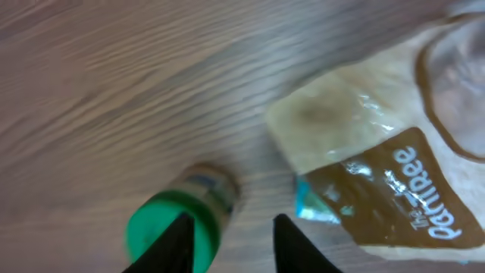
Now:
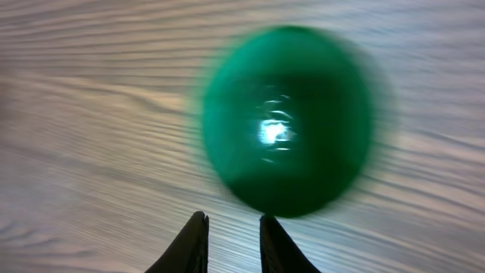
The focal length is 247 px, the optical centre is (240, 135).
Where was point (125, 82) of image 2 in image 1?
[27, 215]
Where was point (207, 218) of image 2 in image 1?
on the gripper
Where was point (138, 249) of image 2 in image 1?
out of view
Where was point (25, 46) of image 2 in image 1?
out of view
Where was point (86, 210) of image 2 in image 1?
out of view
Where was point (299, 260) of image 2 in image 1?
on the gripper
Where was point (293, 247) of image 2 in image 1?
on the gripper
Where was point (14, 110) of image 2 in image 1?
out of view
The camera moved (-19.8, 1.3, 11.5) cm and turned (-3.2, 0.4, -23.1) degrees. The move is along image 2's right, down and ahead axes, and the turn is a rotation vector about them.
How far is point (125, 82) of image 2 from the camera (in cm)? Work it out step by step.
Same point in image 1: (27, 215)
Lens distortion: small
Corrected for the turn = (27, 215) rotated by (3.2, -0.4, 23.1) degrees = (14, 111)
Disparity in x = 14 - 125 = -111 px
Pixels from centre = 14 - 240 = -226 px
Depth = (focal length * move right - pixels from centre * move ahead) / disparity = (247 * (-19.8) - (-226) * 11.5) / (-111) = (-4890.6 - (-2599)) / (-111) = -2291.6 / (-111) = 20.6 cm
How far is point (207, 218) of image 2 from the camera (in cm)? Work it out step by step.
Same point in image 1: it moves with the camera, so can't triangulate
Depth: about 19.3 cm
